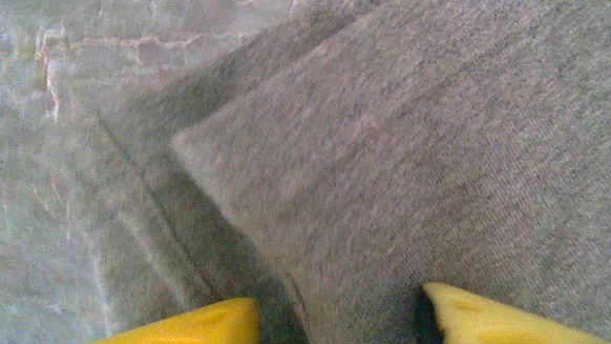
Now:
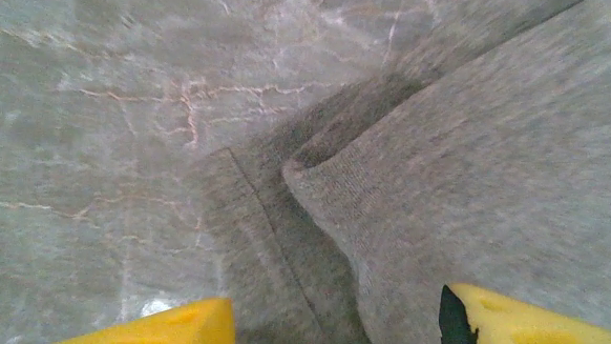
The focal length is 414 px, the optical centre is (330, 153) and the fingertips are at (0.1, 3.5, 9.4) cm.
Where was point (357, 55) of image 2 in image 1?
out of view
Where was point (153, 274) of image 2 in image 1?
[17, 275]
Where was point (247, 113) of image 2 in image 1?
[120, 73]
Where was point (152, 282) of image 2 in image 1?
[17, 286]
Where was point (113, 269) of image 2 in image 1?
out of view
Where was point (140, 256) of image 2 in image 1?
out of view
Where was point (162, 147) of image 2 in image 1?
[15, 118]
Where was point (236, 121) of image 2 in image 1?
[107, 84]
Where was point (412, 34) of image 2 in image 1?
out of view
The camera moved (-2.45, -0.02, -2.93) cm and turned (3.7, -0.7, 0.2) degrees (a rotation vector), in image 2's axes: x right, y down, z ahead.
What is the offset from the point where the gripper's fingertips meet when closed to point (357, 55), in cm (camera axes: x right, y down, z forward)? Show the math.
In image 1: out of view, so can't triangulate
Estimated depth ≈ 13.0 cm
Right of the camera = (x − centre x) × depth / focal length = (357 − 330) × 13.0 / 414 = 0.8 cm
Down from the camera = (y − centre y) × depth / focal length = (55 − 153) × 13.0 / 414 = -3.1 cm
Offset = (right, down, depth) − fingertips = (0.8, -3.1, 13.0) − (0.1, 3.5, 9.4) = (0.7, -6.6, 3.6) cm
Is that point where the fingertips would close? no
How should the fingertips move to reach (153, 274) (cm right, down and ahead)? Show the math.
In image 1: (17, 275)
Lens distortion: small
With the camera's turn undone = (17, 275) rotated by (-3.7, 0.7, -0.2) degrees = (19, 304)
Parallax in x = 19 − 153 = -134 px
Pixels from centre = 19 − 330 = -311 px
Depth = (focal length × move right − pixels from centre × move ahead) / parallax = (414 × (-2.45) − (-311) × (-2.93)) / (-134) = (-1014.3 − 911.23) / (-134) = -1925.53 / (-134) = 14.4 cm
Right of the camera = (x − centre x) × depth / focal length = (153 − 330) × 14.4 / 414 = -6.2 cm
Down from the camera = (y − centre y) × depth / focal length = (274 − 153) × 14.4 / 414 = 4.2 cm
Offset = (right, down, depth) − fingertips = (-6.2, 4.2, 14.4) − (0.1, 3.5, 9.4) = (-6.3, 0.7, 5.0) cm
Is that point where the fingertips would close? no
